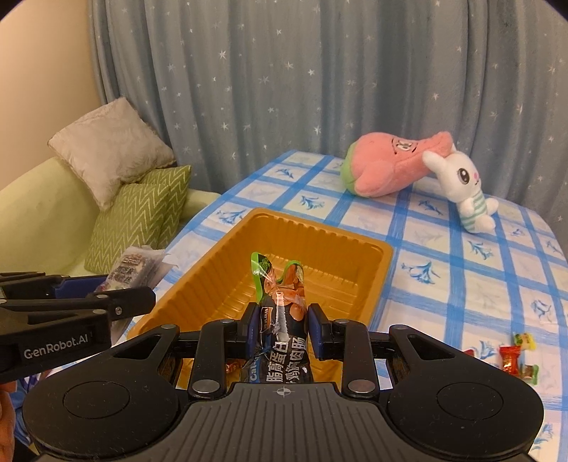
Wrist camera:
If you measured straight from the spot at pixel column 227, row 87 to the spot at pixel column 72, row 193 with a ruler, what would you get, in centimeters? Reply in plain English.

74.1 cm or so.

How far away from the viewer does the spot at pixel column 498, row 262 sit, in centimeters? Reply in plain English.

The camera is 36.7 cm from the spot at pixel column 498, row 262.

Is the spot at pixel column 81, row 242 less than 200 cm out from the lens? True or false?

true

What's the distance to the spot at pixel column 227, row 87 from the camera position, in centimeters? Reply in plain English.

It's about 75.1 cm away.

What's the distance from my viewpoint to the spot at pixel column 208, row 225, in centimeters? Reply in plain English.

Estimated at 48.6 cm.

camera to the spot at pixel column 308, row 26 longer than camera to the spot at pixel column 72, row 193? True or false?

false

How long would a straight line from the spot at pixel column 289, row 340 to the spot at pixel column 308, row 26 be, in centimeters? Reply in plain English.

Approximately 77.0 cm.

